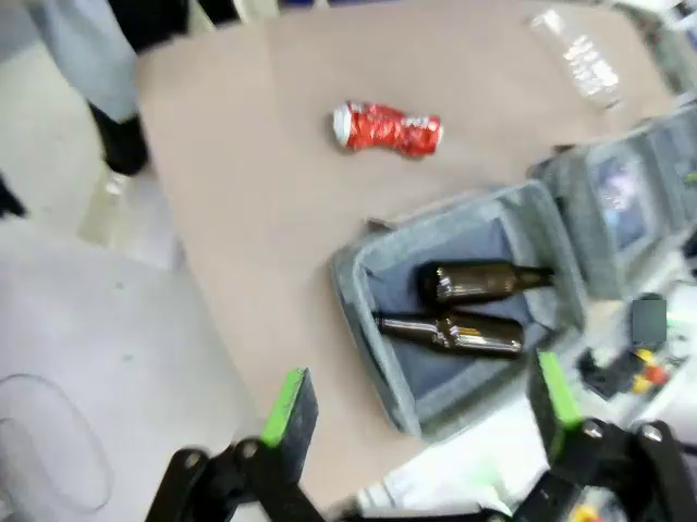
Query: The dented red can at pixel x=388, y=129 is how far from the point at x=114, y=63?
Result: Approx. 381 millimeters
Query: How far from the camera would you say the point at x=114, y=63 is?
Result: Approx. 417 millimeters
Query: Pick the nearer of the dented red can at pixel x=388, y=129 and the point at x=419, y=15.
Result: The dented red can at pixel x=388, y=129
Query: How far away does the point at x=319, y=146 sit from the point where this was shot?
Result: Approx. 455 millimeters
